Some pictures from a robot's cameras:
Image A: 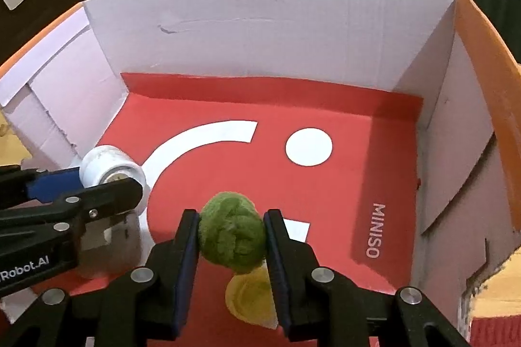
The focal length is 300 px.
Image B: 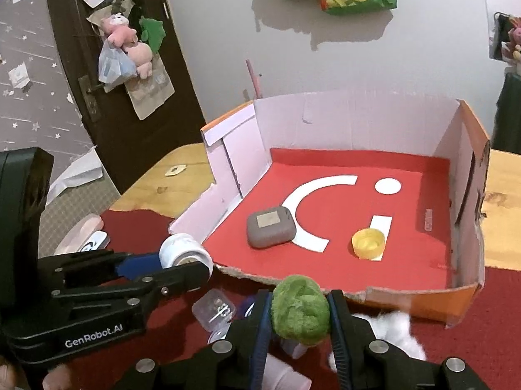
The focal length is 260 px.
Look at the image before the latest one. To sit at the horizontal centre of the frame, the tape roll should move right.
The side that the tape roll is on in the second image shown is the left.
